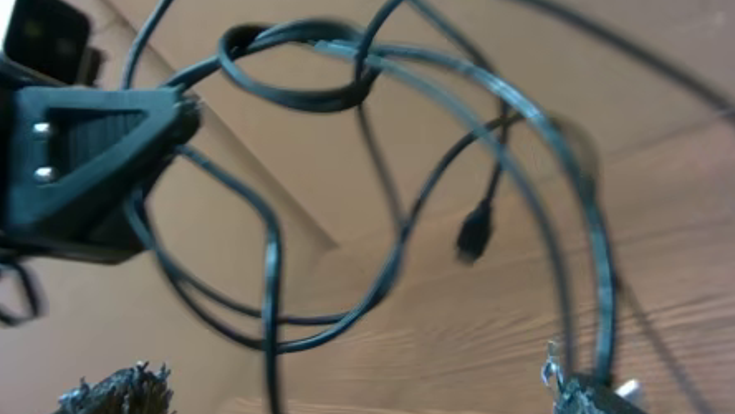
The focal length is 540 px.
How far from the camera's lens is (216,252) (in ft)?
3.575

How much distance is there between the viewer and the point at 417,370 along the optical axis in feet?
2.135

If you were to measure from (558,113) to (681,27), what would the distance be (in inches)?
6.79

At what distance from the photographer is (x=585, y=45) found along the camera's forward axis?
2.024 feet

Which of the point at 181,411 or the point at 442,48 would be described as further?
the point at 181,411

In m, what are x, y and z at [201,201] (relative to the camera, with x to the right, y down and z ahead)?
(-0.339, -0.012, 1.093)

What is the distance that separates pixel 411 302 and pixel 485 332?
0.181 metres

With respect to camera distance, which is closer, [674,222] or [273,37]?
[273,37]

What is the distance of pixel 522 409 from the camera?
19.45 inches

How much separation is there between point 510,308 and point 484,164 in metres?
0.271

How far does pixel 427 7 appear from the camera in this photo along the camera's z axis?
67.0cm

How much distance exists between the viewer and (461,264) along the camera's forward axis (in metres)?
0.766

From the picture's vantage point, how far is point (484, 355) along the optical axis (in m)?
0.586

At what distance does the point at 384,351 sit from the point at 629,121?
16.90 inches

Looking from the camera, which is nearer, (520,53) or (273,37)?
(273,37)

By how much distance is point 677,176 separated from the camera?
0.577m

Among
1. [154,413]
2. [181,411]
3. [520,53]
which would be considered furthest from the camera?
[181,411]

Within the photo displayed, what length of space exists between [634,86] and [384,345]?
0.454 meters

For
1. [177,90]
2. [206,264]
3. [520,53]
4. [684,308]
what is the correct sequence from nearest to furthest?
[177,90] → [684,308] → [520,53] → [206,264]

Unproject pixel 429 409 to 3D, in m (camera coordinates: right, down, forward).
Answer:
(0.068, 0.220, 0.586)

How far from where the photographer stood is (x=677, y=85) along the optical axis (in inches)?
23.49

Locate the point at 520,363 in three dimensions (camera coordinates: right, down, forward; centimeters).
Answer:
(15.3, 15.6, 54.0)

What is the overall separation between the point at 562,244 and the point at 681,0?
28.4 centimetres
